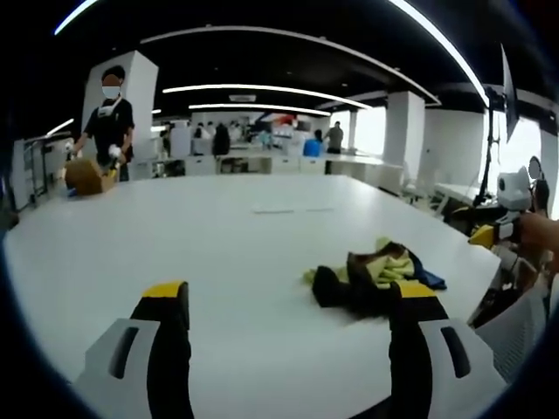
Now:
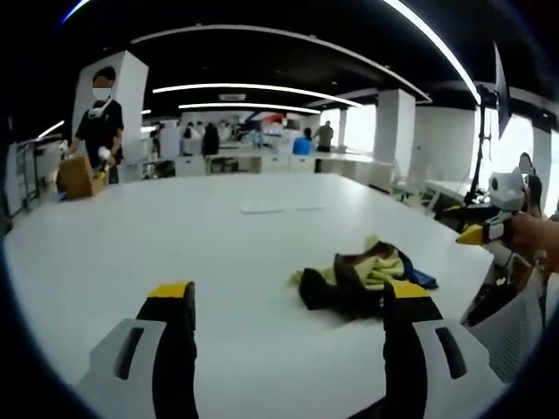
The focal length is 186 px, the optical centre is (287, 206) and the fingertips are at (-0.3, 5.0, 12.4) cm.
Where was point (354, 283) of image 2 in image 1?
[366, 282]
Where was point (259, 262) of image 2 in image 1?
[271, 260]
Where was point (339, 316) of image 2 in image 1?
[350, 314]
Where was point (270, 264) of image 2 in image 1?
[282, 263]
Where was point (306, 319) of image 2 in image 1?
[317, 316]
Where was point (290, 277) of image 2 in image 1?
[302, 275]
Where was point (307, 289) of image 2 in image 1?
[320, 287]
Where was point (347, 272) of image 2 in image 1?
[359, 271]
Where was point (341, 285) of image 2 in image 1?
[353, 283]
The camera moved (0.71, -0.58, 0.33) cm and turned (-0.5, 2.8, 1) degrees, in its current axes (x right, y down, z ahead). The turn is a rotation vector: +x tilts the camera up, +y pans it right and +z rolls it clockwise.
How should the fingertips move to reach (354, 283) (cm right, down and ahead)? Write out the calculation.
Same point in image 1: (366, 282)
Lens distortion: too large to triangulate
Depth ≈ 24.9 cm
Right of the camera ≈ 10.0 cm
Down from the camera ≈ 11.6 cm
From the fingertips = (right, down, depth) − fingertips = (10.0, 11.6, 24.9) − (-0.3, 5.0, 12.4) = (10.3, 6.6, 12.5) cm
Is that point where the fingertips would close? no
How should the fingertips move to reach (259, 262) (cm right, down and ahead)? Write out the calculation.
Same point in image 1: (271, 260)
Lens distortion: small
Without the rotation = (271, 260) rotated by (0.5, -2.8, -1) degrees = (263, 259)
Disparity in x = 263 − 259 = 4 px, too small to triangulate
Depth ≈ 36.0 cm
Right of the camera ≈ -5.6 cm
Down from the camera ≈ 11.2 cm
From the fingertips = (right, down, depth) − fingertips = (-5.6, 11.2, 36.0) − (-0.3, 5.0, 12.4) = (-5.3, 6.2, 23.6) cm
Is that point where the fingertips would close? no
